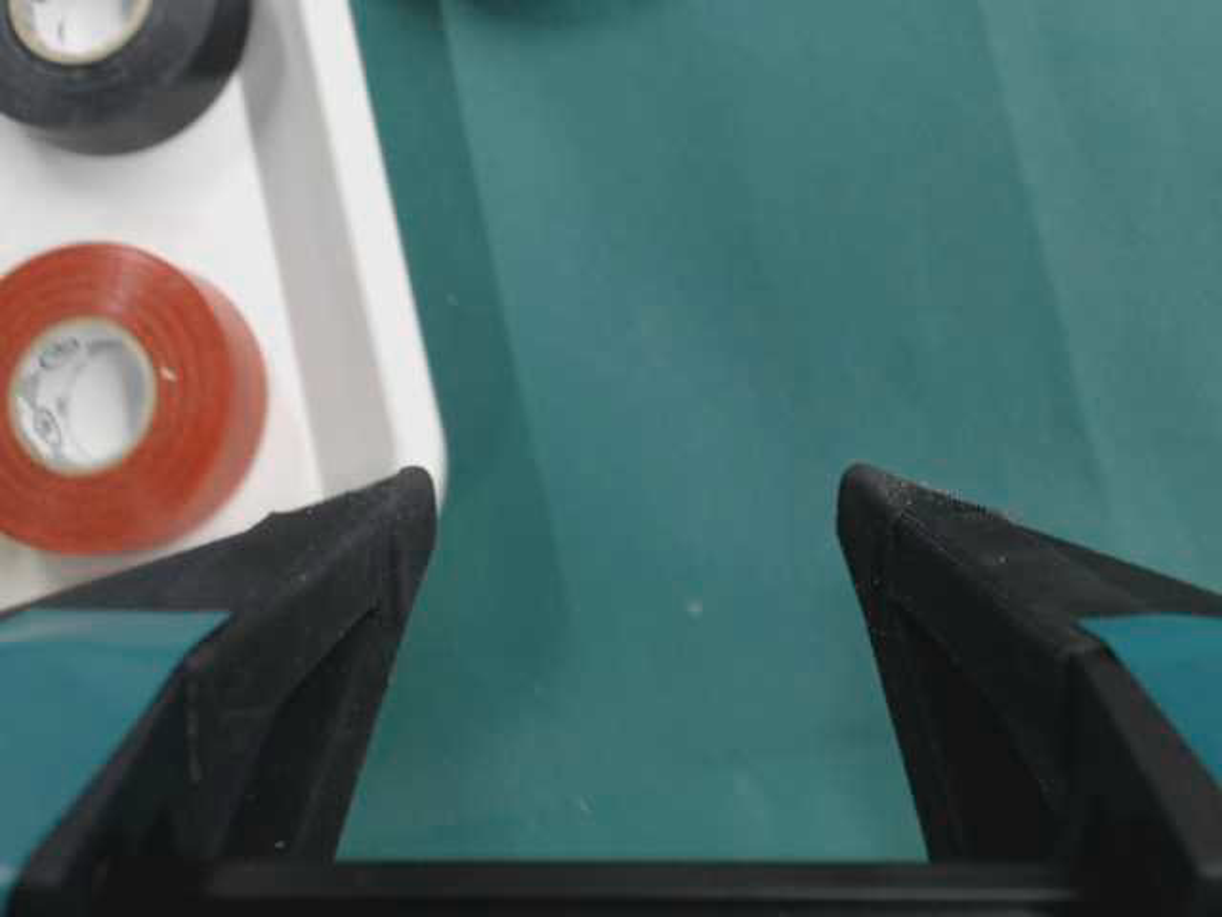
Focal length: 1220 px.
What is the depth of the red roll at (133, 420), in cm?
28.5
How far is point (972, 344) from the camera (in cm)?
27.4
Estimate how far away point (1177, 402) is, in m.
0.266
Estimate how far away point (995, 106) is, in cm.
27.9
